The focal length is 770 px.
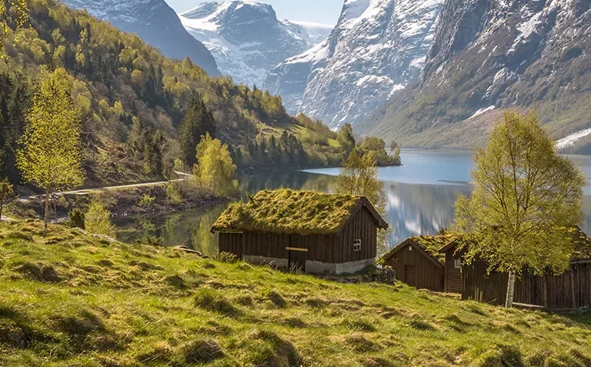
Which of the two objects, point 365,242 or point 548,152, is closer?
point 548,152

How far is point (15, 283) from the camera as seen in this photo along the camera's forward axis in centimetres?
2410

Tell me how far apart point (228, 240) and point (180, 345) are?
4094cm

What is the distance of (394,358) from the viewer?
898 inches

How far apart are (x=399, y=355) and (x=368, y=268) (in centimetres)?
3601

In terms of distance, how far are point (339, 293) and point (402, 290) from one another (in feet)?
48.9

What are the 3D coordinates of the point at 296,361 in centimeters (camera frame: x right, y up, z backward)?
(12, -470, -2119)

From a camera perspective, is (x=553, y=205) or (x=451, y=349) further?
(x=553, y=205)

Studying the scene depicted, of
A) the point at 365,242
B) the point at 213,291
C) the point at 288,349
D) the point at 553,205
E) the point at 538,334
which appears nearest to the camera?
the point at 288,349

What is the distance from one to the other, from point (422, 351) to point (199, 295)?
24.5 ft

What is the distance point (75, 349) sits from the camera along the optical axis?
18938mm

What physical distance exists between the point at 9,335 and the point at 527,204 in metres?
38.8

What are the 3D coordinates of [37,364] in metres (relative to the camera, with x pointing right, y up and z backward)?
(-5.30, -3.74, -17.72)

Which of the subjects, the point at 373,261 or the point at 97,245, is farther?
the point at 373,261

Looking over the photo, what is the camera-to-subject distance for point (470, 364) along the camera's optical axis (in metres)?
23.2

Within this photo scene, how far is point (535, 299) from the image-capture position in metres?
55.6

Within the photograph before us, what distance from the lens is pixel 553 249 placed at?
4948 centimetres

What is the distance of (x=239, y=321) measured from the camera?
81.1 feet

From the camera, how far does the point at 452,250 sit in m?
61.0

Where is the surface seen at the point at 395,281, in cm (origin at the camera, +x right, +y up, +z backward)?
(772, -743, -5911)

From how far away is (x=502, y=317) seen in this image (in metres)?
38.9

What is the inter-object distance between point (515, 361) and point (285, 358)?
7.79m

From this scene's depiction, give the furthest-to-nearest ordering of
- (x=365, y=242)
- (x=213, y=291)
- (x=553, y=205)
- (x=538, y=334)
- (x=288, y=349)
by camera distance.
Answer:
(x=365, y=242), (x=553, y=205), (x=538, y=334), (x=213, y=291), (x=288, y=349)
